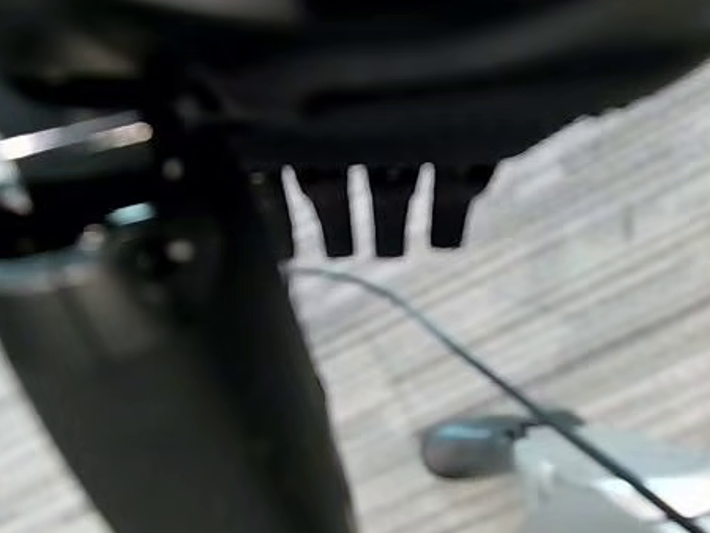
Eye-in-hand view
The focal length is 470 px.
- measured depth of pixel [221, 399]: 0.07 metres
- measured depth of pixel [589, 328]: 0.54 metres
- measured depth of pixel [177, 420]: 0.07 metres
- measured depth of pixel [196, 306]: 0.06 metres
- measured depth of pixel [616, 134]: 0.55 metres
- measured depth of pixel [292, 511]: 0.08 metres
